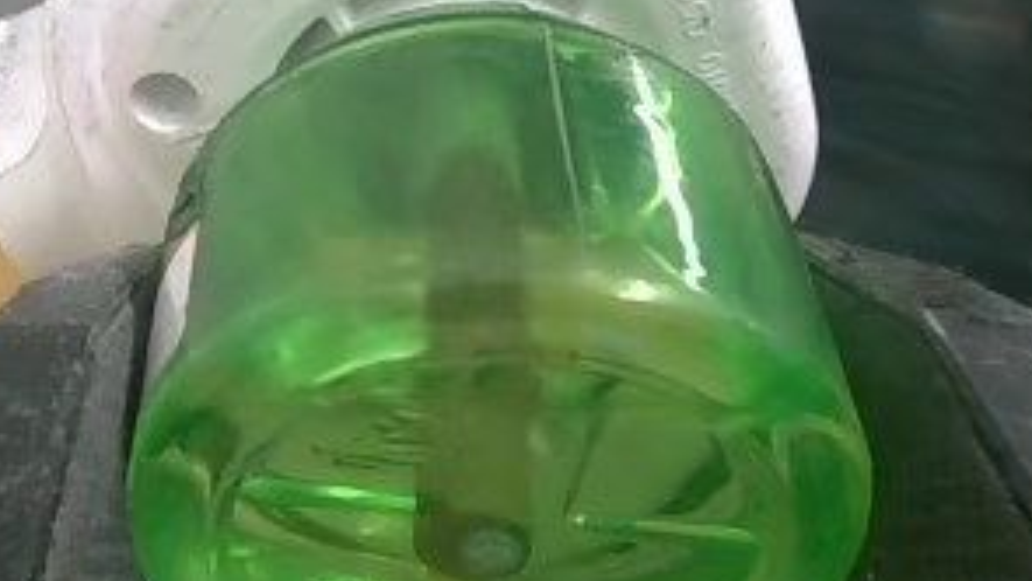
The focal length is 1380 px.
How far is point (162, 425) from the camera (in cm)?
7.4
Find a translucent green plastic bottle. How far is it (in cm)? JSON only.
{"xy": [502, 460], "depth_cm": 7.5}
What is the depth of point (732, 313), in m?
0.07
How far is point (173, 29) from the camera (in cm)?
10.0
